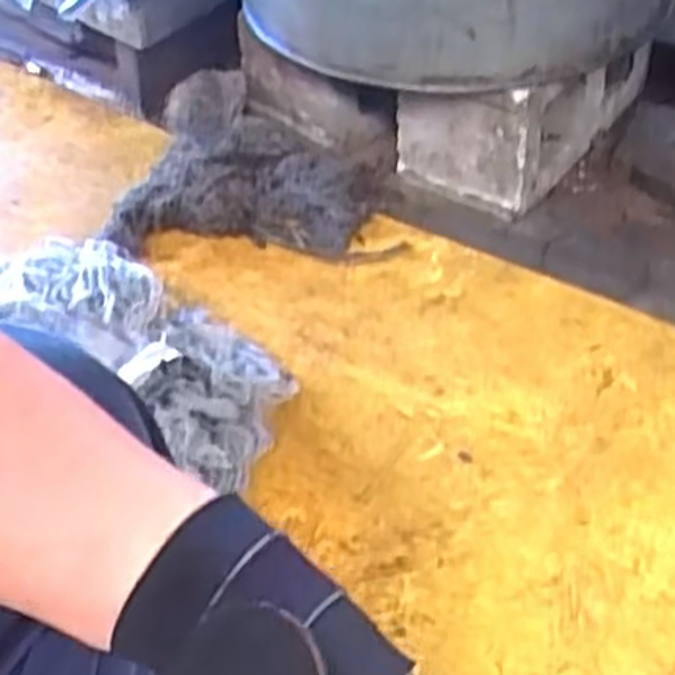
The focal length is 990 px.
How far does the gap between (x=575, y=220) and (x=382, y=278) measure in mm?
265

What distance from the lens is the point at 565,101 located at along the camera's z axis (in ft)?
3.907

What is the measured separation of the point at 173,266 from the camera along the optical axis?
1182 millimetres

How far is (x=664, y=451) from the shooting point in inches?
37.01

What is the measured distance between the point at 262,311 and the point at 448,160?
295 mm

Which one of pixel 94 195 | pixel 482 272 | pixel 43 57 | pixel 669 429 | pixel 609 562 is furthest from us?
pixel 43 57

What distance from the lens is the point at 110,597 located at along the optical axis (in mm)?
319

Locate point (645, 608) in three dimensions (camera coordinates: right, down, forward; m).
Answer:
(0.253, 0.221, 0.836)

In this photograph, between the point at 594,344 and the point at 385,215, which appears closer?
the point at 594,344

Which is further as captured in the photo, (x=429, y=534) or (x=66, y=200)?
(x=66, y=200)

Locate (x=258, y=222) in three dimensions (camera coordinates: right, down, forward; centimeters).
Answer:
(-9.6, -14.1, 119.8)

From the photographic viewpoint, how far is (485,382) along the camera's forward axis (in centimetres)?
101.9

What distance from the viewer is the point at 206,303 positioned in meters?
1.109

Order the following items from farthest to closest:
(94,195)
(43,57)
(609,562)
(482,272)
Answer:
(43,57) > (94,195) > (482,272) > (609,562)

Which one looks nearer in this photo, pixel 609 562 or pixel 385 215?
pixel 609 562

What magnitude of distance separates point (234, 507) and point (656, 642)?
0.597 meters

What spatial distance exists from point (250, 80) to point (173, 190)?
251mm

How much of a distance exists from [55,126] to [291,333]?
0.569m

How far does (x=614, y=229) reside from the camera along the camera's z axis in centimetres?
116.9

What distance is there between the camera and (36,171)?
1.325 meters

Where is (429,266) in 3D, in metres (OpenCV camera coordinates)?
(0.105, -0.082, 1.124)

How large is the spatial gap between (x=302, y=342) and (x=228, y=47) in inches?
20.30

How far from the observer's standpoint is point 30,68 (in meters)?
1.529
